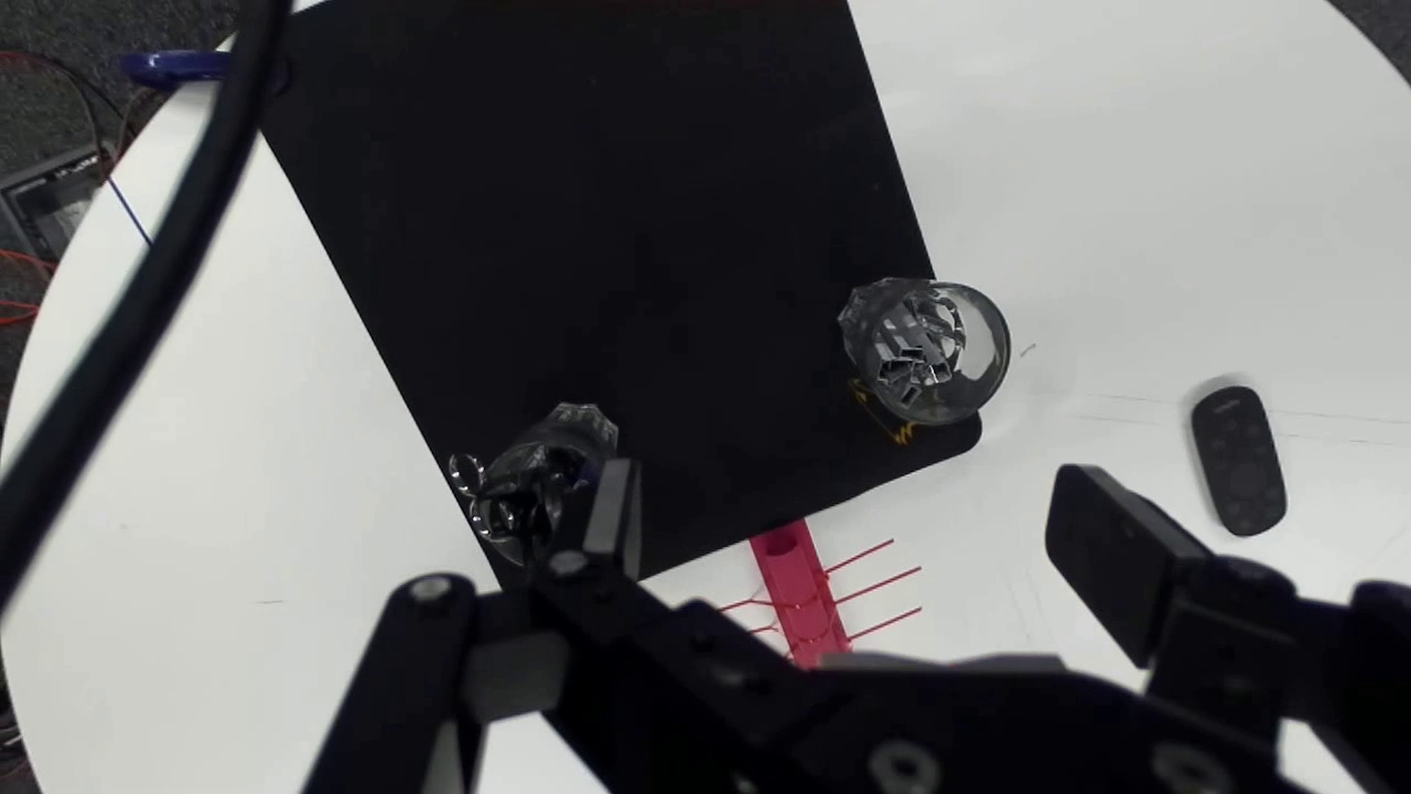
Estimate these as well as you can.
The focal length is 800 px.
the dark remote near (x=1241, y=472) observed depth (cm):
58.5
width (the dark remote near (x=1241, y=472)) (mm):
52
